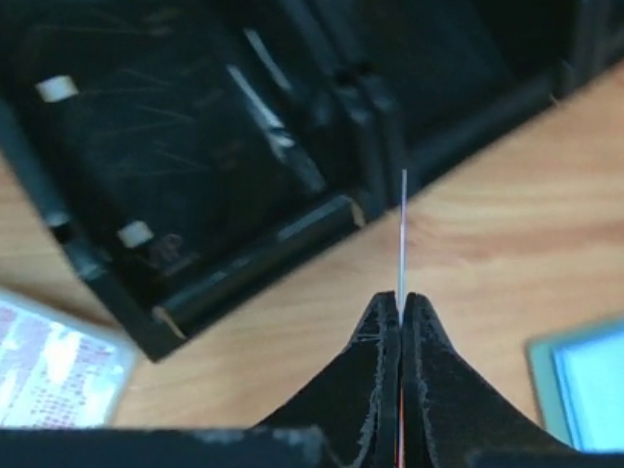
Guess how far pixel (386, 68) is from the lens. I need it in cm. 33.6 centimeters
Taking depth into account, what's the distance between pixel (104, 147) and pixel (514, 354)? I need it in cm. 22.3 centimeters
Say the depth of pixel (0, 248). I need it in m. 0.301 meters
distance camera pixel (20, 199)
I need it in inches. 12.0 inches
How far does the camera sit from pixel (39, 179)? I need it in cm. 22.9 centimeters
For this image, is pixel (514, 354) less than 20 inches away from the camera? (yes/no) yes
